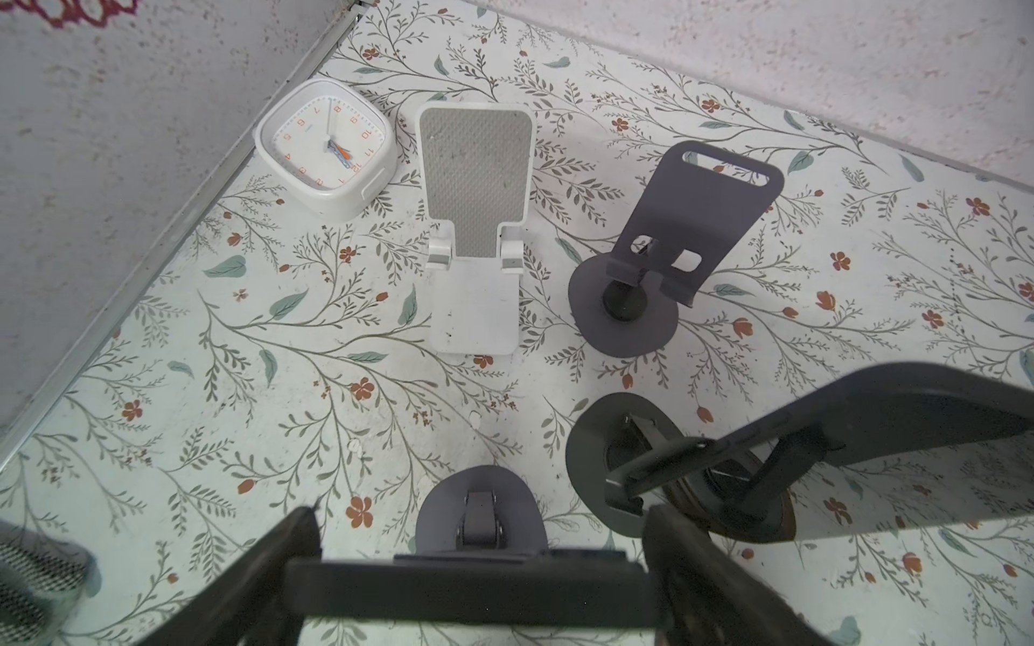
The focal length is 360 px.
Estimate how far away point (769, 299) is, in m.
0.281
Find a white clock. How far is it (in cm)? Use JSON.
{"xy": [327, 145], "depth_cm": 28.7}
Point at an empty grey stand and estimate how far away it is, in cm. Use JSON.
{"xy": [688, 223], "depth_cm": 20.1}
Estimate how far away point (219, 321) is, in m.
0.277
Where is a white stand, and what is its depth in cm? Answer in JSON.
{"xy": [475, 184], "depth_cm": 21.3}
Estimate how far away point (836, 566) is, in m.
0.224
